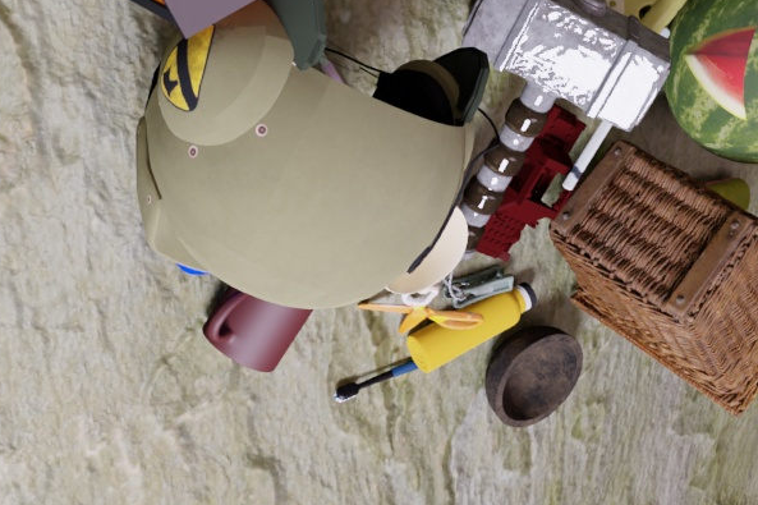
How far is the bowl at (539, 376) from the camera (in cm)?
130.7
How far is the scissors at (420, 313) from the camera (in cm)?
114.5
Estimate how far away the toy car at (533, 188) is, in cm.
117.1
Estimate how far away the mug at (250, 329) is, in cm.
101.2
